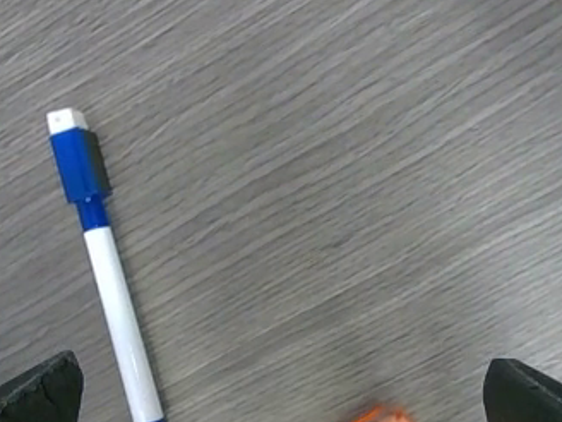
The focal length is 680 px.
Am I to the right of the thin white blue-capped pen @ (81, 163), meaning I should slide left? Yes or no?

Yes

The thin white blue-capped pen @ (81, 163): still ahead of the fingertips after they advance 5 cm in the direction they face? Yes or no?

Yes

